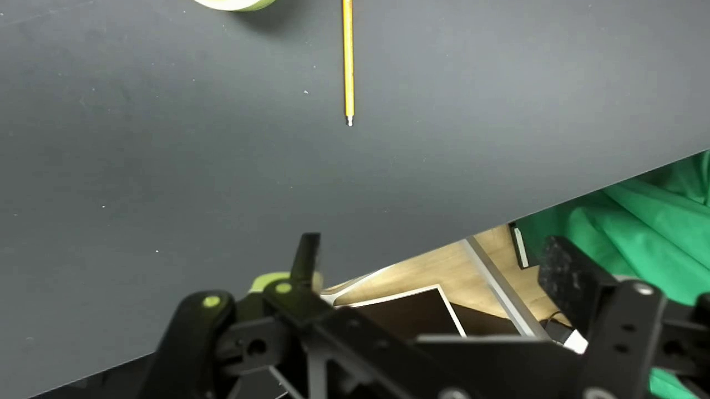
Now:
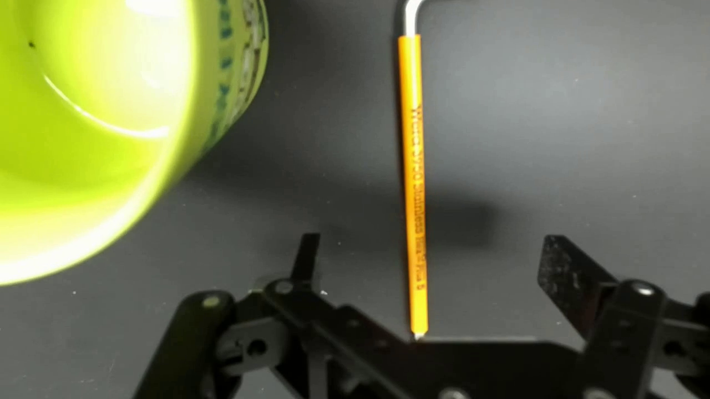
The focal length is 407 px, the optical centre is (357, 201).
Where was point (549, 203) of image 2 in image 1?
[410, 56]
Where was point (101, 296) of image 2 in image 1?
[205, 83]
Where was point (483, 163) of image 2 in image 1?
[379, 32]
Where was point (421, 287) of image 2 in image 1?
[351, 91]
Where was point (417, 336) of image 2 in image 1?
[349, 119]
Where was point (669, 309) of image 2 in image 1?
on the gripper
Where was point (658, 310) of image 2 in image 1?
on the gripper
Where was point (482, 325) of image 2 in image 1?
[381, 119]
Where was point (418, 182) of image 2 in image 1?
[349, 36]
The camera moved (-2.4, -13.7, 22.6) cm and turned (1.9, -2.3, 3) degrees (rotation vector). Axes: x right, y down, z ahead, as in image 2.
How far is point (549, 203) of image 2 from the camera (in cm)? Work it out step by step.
Match in image 1: (410, 56)
Lens distortion: small
With the camera's turn undone = (410, 56) rotated by (-1.9, 2.3, -3) degrees = (419, 67)
Shift in y = 67 - 203 = -136 px
Pixels from centre = 67 - 201 = -134 px
Depth = (focal length · move down - pixels from centre · move ahead) / shift = (407 · (-13.7) - (-134) · 22.6) / (-136) = (-5575.9 - (-3028.4)) / (-136) = -2547.5 / (-136) = 18.7 cm
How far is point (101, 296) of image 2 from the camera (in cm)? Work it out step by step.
Match in image 1: (205, 83)
Lens distortion: small
With the camera's turn undone = (205, 83) rotated by (-1.9, 2.3, -3) degrees = (219, 107)
Shift in y = 107 - 296 = -189 px
Pixels from centre = 107 - 201 = -94 px
Depth = (focal length · move down - pixels from centre · move ahead) / shift = (407 · (-13.7) - (-94) · 22.6) / (-189) = (-5575.9 - (-2124.4)) / (-189) = -3451.5 / (-189) = 18.3 cm
